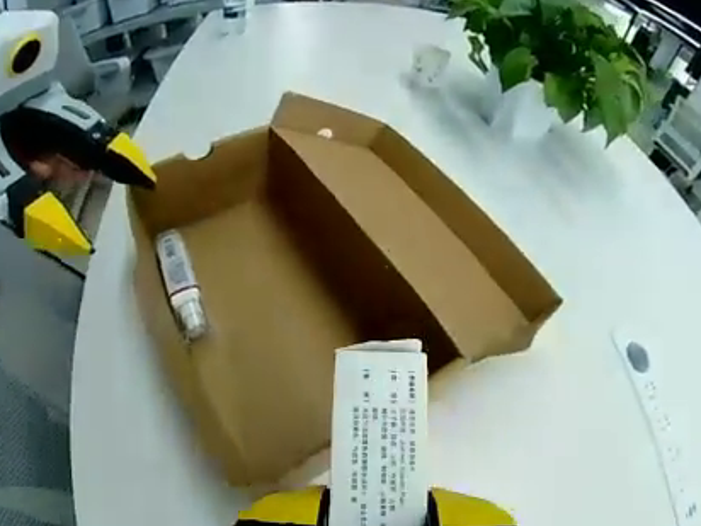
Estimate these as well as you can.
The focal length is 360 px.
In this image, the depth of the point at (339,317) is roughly 30.7 cm.
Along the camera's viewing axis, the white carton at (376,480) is 8.3 cm out.
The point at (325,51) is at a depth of 75.1 cm.
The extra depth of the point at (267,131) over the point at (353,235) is 6.5 cm.
